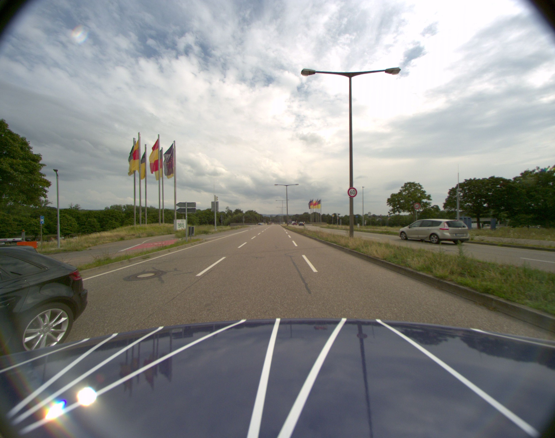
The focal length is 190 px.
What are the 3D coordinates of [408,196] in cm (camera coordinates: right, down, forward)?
(2963, -555, 4449)

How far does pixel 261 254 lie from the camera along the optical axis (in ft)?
32.5

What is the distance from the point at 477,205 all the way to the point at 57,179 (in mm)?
60611

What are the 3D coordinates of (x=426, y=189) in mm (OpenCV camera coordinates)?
(32599, -6945, 43021)

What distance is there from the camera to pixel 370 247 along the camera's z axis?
8.23 meters

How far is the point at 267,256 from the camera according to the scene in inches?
362

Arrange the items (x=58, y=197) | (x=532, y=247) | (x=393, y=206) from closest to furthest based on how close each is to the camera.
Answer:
(x=532, y=247)
(x=58, y=197)
(x=393, y=206)

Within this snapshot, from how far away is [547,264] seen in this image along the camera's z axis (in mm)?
6563

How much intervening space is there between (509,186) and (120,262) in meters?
55.4

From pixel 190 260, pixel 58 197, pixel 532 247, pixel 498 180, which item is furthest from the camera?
pixel 498 180

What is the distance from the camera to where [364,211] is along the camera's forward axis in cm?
3970

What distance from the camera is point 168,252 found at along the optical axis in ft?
36.3

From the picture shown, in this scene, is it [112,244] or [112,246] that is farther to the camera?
[112,244]

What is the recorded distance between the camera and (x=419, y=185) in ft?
146

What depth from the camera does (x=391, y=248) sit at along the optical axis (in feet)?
28.1

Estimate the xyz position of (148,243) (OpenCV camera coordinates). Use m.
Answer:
(-13.44, 2.29, 20.14)

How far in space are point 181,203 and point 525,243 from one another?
72.3ft

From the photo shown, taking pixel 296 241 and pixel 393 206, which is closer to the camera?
pixel 296 241

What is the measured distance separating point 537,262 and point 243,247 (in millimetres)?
12757

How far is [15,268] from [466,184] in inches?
2171

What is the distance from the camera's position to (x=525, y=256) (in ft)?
26.0

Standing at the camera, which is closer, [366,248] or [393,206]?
[366,248]

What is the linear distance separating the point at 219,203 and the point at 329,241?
2557 cm
